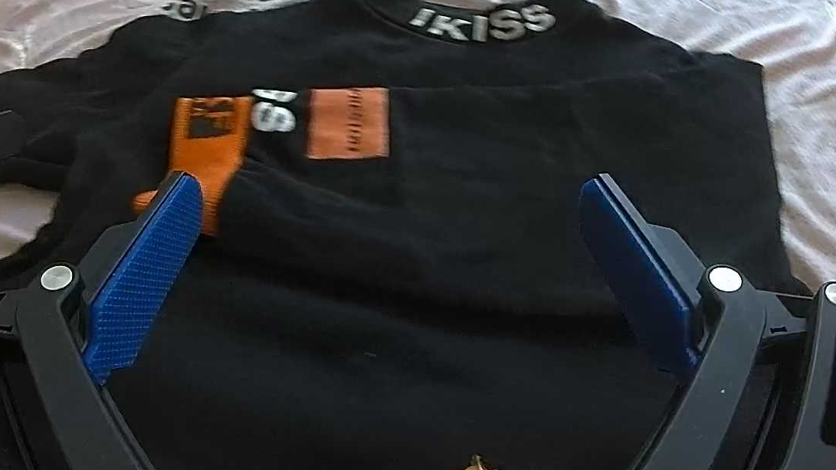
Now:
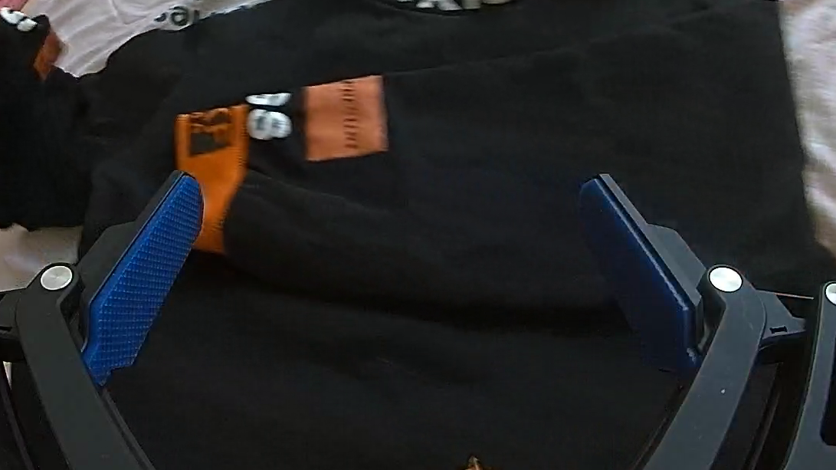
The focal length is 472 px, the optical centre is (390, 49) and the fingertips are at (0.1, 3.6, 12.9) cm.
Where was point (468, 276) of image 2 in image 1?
[461, 277]
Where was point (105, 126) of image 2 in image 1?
[97, 98]
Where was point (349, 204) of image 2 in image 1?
[346, 201]
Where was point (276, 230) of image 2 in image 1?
[270, 217]
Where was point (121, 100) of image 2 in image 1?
[117, 76]
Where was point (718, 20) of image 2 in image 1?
[706, 76]
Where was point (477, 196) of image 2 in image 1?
[471, 207]
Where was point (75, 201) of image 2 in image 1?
[55, 164]
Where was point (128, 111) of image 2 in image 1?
[123, 87]
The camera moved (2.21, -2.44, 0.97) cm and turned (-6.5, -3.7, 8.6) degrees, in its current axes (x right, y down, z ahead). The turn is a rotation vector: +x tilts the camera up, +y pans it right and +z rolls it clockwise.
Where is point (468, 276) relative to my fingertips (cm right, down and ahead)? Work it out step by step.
In image 1: (461, 277)
Lens distortion: noticeable, but triangulation still works here
Without the rotation = (461, 277) rotated by (6.5, 3.7, -8.6) degrees = (517, 202)
Disparity in y = 202 - 276 = -74 px
Pixels from centre = 202 - 49 = 153 px
Depth = (focal length * move down - pixels from centre * move ahead) / disparity = (472 * (-2.44) - 153 * 0.97) / (-74) = (-1151.68 - 148.41) / (-74) = -1300.09 / (-74) = 17.6 cm
Right of the camera: about 3.2 cm
Down from the camera: about 9.3 cm
From the fingertips = (right, down, depth) - fingertips = (3.2, 9.3, 17.6) - (0.1, 3.6, 12.9) = (3.1, 5.7, 4.7) cm
Is that point where the fingertips would close? no
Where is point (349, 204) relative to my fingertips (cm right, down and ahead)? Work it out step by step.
In image 1: (346, 201)
Lens distortion: small
Without the rotation = (346, 201) rotated by (6.5, 3.7, -8.6) degrees = (396, 146)
Disparity in y = 146 - 204 = -58 px
Pixels from centre = 146 - 49 = 97 px
Depth = (focal length * move down - pixels from centre * move ahead) / disparity = (472 * (-2.44) - 97 * 0.97) / (-58) = (-1151.68 - 94.09) / (-58) = -1245.77 / (-58) = 21.5 cm
Right of the camera: about -1.9 cm
Down from the camera: about 7.3 cm
From the fingertips = (right, down, depth) - fingertips = (-1.9, 7.3, 21.5) - (0.1, 3.6, 12.9) = (-2.0, 3.7, 8.6) cm
Is that point where the fingertips would close? no
